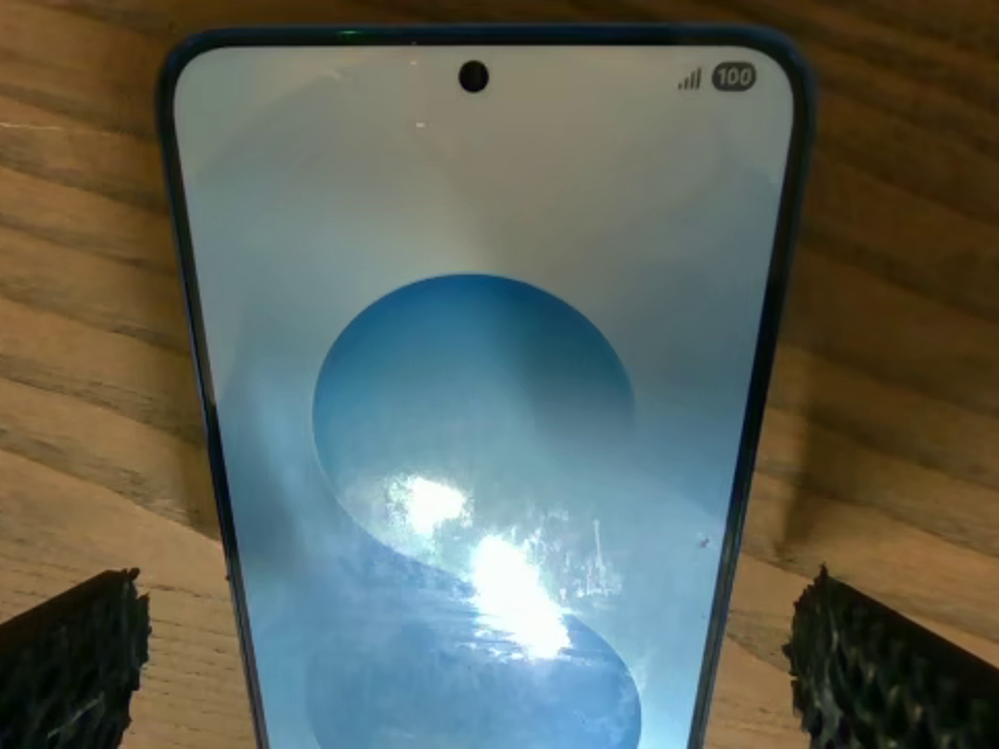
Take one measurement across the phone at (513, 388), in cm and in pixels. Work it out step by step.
Physical size ≈ 7.6 cm
Edge pixels: (202, 388), (764, 388)
Size in the image = 764 - 202 = 562 px
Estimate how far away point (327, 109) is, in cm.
7.9
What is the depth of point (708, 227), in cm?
8.2
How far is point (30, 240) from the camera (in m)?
0.095
